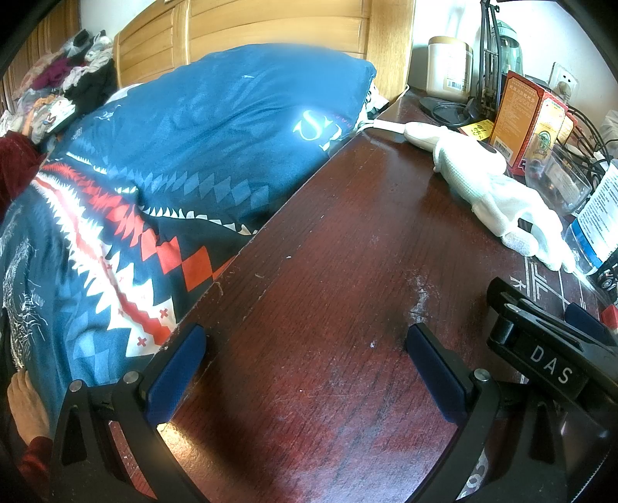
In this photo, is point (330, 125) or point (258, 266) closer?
point (258, 266)

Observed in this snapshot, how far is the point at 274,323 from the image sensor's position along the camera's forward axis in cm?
7.0

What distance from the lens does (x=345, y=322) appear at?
7.0cm

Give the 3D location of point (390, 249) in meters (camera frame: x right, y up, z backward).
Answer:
(0.030, 0.004, -0.086)

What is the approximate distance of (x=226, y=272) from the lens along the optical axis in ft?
0.264

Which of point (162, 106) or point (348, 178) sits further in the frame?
point (162, 106)

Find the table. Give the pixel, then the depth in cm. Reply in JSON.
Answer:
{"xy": [328, 270], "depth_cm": 8.1}

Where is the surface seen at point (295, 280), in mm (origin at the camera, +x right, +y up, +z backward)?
(-4, -7, -78)

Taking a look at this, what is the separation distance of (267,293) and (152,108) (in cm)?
17.8

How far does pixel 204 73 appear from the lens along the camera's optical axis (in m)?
0.130

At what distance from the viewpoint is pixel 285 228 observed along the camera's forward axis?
9.1 cm

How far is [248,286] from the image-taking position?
77 millimetres

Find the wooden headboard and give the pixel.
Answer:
[247,31]

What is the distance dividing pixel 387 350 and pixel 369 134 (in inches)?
5.30

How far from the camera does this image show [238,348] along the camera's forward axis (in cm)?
6.6

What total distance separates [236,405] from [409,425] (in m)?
0.049

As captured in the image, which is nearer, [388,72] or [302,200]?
[302,200]

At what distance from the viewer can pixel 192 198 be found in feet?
0.417
